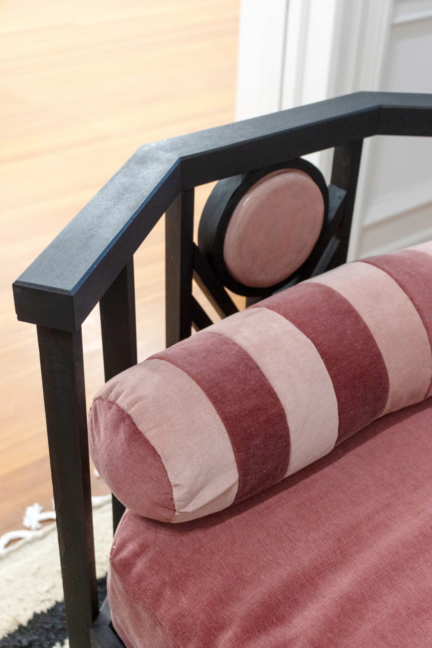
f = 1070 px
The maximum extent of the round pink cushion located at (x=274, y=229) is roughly 0.15 m.
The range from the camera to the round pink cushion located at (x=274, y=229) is 1.30 m.
